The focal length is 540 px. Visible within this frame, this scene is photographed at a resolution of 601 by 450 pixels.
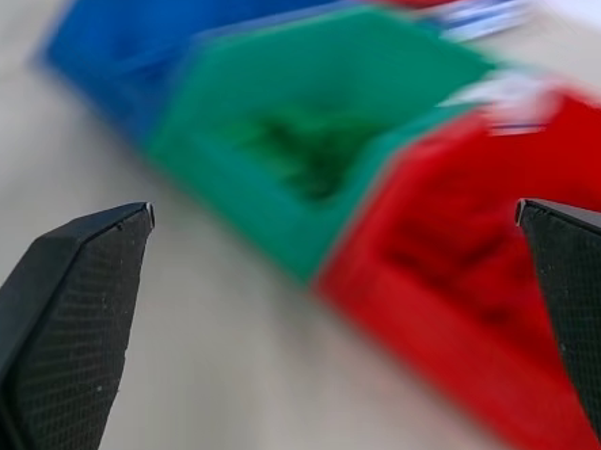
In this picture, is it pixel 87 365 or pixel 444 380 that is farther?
pixel 444 380

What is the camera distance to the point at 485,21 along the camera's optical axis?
1.838ft

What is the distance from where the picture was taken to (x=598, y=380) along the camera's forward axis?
0.251ft

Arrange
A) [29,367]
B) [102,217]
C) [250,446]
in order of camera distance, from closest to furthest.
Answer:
[29,367] < [102,217] < [250,446]

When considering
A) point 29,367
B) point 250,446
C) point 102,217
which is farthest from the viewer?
point 250,446

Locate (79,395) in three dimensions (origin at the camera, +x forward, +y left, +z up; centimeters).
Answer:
(7.1, 2.8, -2.2)

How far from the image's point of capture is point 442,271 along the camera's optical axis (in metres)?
0.212

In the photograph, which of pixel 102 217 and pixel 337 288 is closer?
pixel 102 217

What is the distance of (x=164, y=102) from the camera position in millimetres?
269

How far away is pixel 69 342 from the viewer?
6.8cm

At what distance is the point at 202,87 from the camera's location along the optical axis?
0.268 metres

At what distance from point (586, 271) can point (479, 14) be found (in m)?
0.544

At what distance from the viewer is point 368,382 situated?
0.716 ft

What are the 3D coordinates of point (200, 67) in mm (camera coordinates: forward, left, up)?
(264, 50, 79)

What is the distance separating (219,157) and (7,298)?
19.0 centimetres

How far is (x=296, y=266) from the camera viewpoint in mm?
232

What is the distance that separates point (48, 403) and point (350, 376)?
16.8cm

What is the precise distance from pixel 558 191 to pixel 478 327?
0.427ft

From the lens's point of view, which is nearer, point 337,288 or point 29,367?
point 29,367

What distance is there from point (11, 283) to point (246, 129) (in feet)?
0.764

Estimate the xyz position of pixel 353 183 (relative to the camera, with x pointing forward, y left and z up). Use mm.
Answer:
(221, -22, 17)

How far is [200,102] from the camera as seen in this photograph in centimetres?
27.1
